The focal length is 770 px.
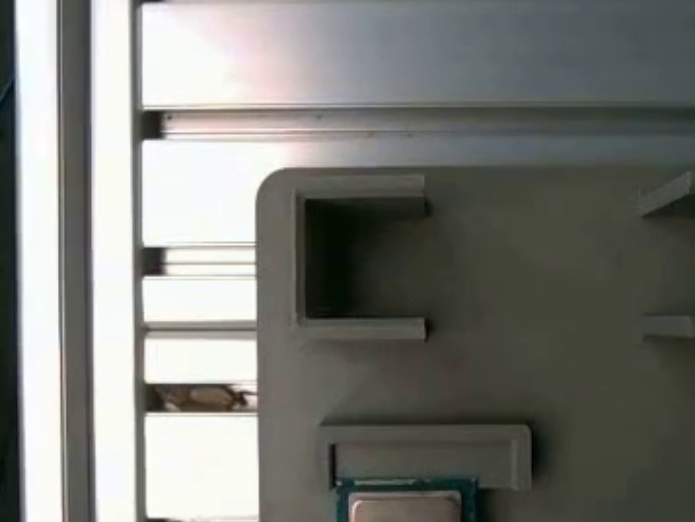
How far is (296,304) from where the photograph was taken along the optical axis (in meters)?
0.180

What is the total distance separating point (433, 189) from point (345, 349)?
0.168 feet

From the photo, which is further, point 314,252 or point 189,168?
point 189,168

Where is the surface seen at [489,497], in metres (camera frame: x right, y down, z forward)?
(0.040, 0.066, 0.209)

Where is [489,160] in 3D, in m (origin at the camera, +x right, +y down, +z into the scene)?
(0.041, -0.029, 0.224)

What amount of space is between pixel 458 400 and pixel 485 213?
5.3 centimetres

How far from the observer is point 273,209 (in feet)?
0.727

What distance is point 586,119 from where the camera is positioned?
0.222 metres

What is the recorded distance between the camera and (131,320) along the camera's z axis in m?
0.230

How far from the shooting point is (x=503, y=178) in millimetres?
216

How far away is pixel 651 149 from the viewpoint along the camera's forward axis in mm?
220

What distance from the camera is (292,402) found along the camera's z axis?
0.712 feet

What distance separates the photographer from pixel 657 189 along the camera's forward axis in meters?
0.197

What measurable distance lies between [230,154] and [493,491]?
123mm

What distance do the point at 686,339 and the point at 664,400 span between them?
18 millimetres

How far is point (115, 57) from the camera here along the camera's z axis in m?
0.235

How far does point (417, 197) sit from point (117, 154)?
99 mm

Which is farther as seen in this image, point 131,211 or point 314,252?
point 131,211

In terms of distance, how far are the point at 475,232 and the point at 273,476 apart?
0.293ft

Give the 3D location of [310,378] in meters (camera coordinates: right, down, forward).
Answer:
(-0.010, 0.033, 0.217)

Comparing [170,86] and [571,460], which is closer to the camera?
[571,460]
